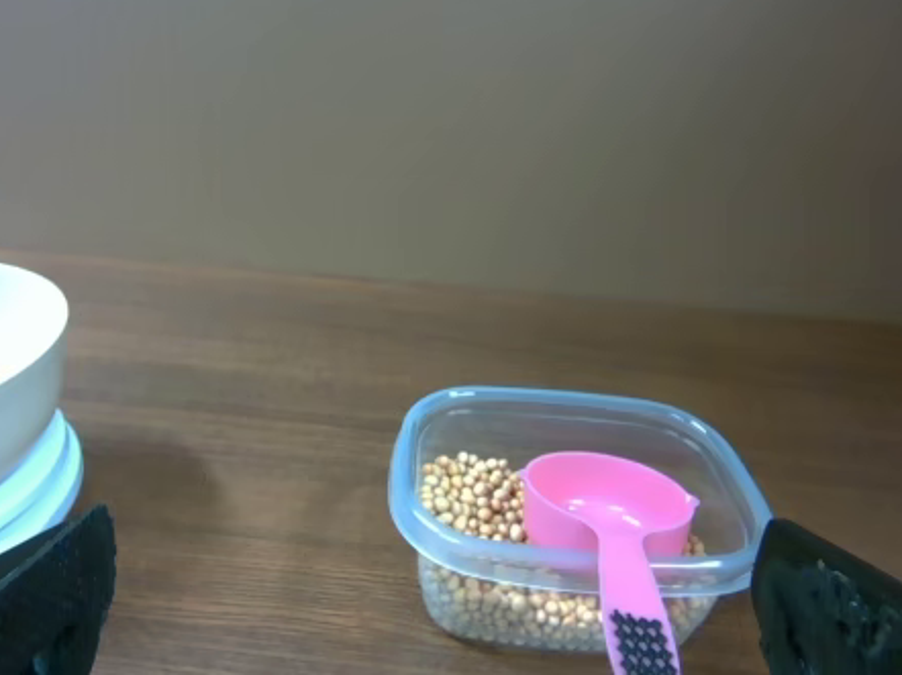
Am I to the right of the pink plastic scoop, meaning I should slide left?
no
Fingertips to the container at (494,582): how far?
18.1 cm
How far forward, along the gripper's axis, is the pink plastic scoop from the tips of the jaws?
17.6 cm
